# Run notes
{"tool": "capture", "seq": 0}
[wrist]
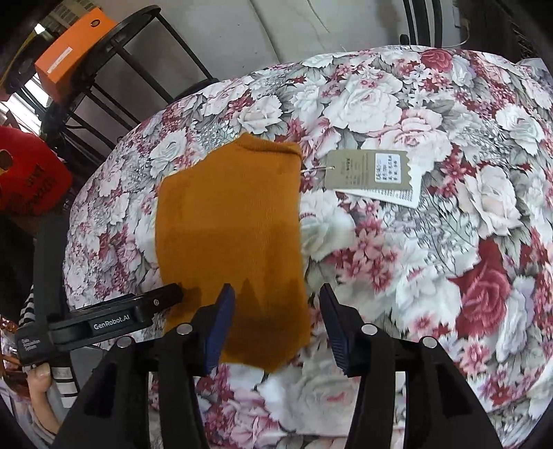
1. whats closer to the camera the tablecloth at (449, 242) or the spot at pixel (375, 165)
the tablecloth at (449, 242)
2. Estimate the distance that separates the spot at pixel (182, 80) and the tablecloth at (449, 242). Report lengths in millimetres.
1013 millimetres
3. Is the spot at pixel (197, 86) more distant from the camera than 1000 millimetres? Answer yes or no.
no
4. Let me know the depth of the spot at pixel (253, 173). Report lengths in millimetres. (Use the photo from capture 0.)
204 millimetres
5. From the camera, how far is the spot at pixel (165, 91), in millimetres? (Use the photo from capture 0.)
449 millimetres
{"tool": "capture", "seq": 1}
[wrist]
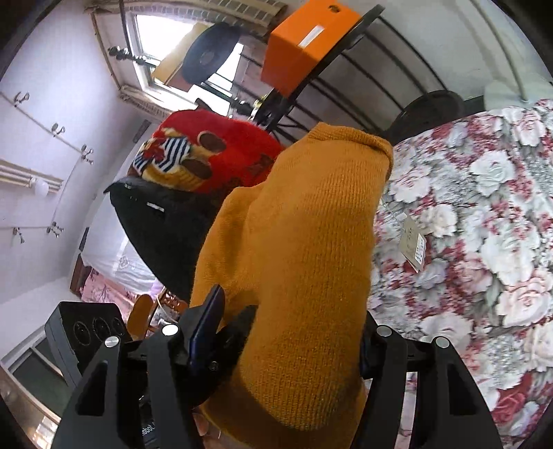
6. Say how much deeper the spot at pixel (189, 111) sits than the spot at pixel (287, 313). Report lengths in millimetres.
575 millimetres
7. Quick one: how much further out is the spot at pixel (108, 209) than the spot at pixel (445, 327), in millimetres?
1649 millimetres
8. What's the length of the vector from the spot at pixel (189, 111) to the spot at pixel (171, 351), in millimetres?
834 millimetres
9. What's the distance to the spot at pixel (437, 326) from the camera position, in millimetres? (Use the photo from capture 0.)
116 millimetres
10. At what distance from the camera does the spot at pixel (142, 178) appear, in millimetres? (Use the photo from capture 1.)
556 millimetres
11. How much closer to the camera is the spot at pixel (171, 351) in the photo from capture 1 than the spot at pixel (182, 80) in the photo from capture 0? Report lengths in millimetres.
601 millimetres
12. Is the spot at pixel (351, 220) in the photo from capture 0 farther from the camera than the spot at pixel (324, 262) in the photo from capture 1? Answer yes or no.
yes
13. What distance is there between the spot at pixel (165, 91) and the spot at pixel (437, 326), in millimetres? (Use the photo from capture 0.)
740 millimetres
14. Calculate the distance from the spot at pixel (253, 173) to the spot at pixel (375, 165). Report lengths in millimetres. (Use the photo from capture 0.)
122 millimetres
